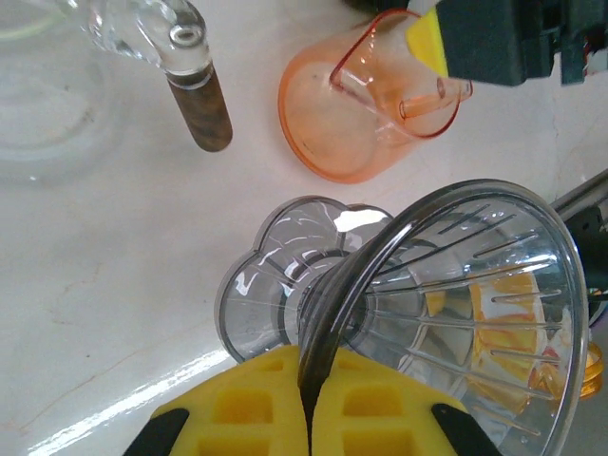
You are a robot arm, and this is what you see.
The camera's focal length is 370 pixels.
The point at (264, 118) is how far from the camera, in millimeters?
Approx. 258 mm

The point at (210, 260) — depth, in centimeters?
Approx. 23.5 cm

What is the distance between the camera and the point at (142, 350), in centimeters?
Approx. 21.3 cm

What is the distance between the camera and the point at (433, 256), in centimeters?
Approx. 13.9 cm

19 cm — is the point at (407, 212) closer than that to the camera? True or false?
True

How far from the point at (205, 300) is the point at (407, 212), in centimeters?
Approx. 17.6 cm

